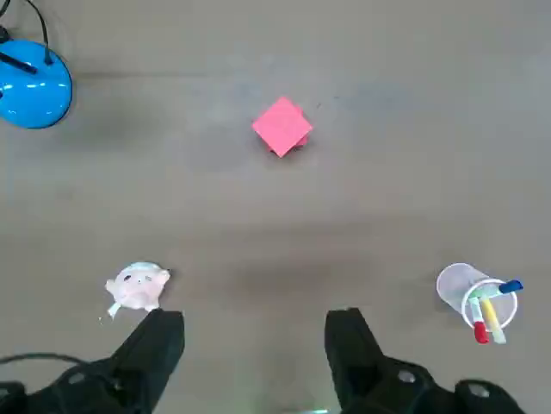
Point column 526, row 193 is how far from the camera?
Answer:
0.600 m
I need the actual distance from point column 45, row 282 to point column 508, row 99, not the on-screen one.
Answer:
0.894 m
distance camera point column 318, row 311
Answer:
0.629 m
Range to point column 369, row 281?
Answer:
0.621 m
